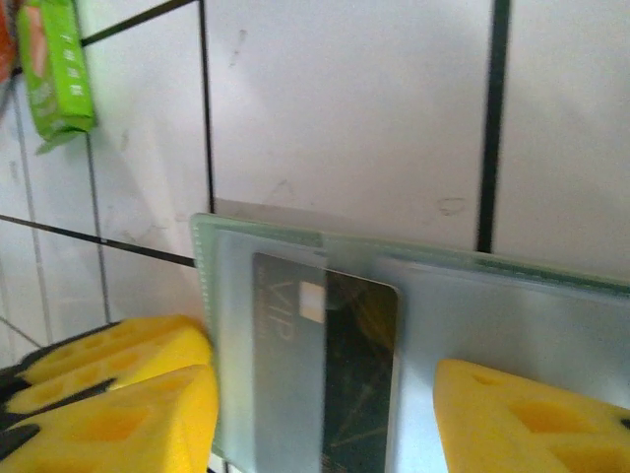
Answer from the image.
Which way, left or right, should the robot turn its wrist to bring the small green packet at (57,69) to the middle of the picture? -> Left
If the small green packet at (57,69) is handed over to where the dark VIP credit card at (335,365) sits, which way does it travel in the image, left or right? -> Right
